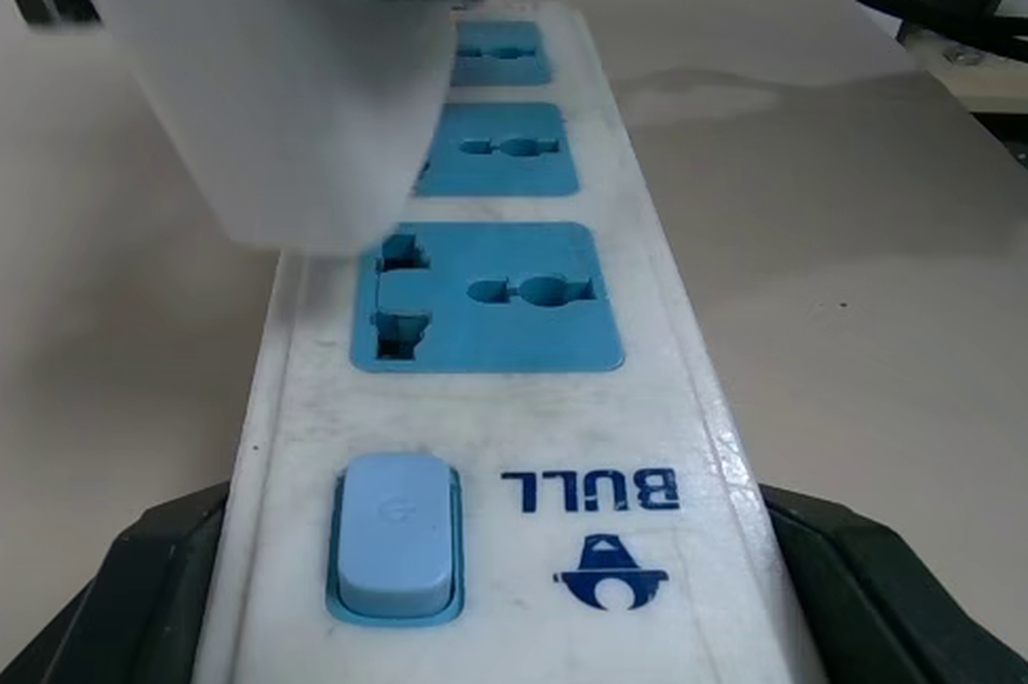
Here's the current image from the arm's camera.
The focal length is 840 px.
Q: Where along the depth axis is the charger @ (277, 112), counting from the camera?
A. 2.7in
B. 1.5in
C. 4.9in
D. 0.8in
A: A
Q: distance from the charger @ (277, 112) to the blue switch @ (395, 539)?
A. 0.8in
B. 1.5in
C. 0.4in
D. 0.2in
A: B
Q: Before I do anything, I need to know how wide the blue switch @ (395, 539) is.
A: 0.5in.
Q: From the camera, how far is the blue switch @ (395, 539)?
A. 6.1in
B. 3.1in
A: B
